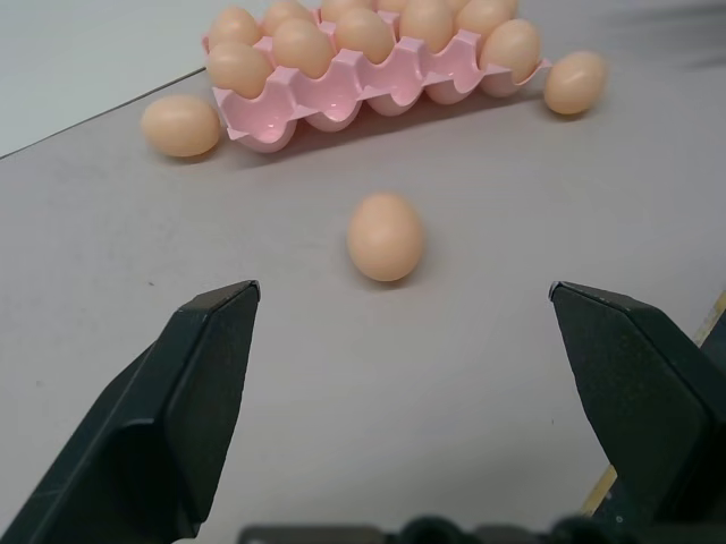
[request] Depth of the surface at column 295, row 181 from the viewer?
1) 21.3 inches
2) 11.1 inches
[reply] 2
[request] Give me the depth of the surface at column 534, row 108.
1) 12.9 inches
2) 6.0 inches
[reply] 1
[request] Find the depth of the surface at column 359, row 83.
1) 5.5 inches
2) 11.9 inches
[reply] 2
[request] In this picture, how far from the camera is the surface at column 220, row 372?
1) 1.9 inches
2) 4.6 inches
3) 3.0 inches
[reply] 3
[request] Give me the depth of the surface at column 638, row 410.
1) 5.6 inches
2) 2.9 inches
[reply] 2
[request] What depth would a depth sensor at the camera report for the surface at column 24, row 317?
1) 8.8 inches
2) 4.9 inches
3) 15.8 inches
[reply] 1
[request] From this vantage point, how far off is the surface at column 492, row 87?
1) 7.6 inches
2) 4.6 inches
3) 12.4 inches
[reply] 3
